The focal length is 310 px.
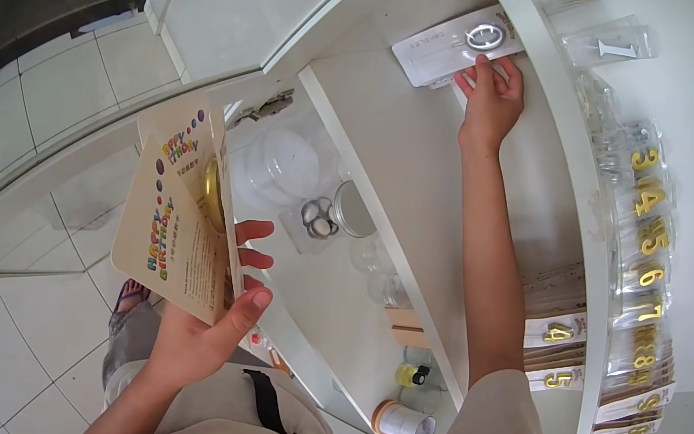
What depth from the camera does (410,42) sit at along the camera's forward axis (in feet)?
1.050

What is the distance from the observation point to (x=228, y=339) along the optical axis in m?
0.165

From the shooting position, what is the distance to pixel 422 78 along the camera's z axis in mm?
347

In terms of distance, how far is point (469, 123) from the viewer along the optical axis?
11.35 inches

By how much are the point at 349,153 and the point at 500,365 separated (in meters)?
0.264

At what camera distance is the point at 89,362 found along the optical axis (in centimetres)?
74.5

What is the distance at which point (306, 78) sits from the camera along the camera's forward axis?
0.265m

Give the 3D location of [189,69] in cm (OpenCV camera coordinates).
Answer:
(-67.2, -65.7, 112.7)

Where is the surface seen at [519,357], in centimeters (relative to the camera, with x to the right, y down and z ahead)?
(18.8, 14.6, 27.3)

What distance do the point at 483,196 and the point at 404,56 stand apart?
18.8 centimetres

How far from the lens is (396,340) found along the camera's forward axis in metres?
0.732

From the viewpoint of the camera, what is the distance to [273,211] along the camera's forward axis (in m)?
0.570

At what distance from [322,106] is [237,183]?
31.2 centimetres

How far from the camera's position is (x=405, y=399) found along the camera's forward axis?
2.372ft

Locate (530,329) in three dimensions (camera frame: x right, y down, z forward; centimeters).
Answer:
(26.4, 15.3, 36.7)

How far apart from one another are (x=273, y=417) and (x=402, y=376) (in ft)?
1.773
